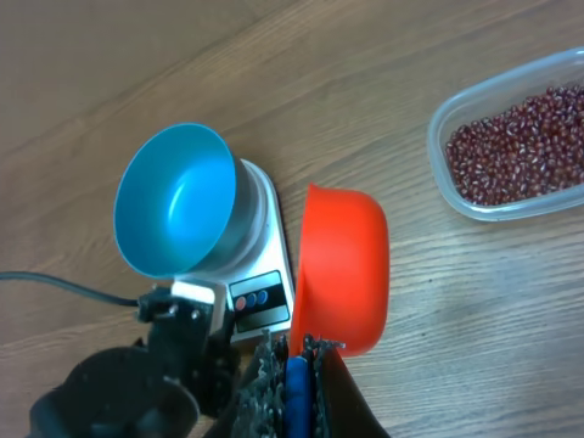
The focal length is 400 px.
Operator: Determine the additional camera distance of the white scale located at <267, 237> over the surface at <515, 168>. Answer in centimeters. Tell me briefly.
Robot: Something like 12.5 centimeters.
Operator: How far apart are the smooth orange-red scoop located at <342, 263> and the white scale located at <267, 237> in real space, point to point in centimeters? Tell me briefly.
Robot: Somewhere around 33.8 centimeters.
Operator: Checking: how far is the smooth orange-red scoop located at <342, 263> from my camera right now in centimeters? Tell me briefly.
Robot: Somewhere near 11.4 centimeters.
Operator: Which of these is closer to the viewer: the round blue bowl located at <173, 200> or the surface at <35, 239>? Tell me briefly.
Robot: The round blue bowl located at <173, 200> is in front.
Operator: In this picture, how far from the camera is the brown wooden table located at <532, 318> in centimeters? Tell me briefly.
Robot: Looks like 33.1 centimeters.
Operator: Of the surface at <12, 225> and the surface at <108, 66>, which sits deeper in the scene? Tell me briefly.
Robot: The surface at <12, 225>, by depth.
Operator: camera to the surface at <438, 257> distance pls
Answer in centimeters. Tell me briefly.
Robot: Somewhere near 37.9 centimeters.
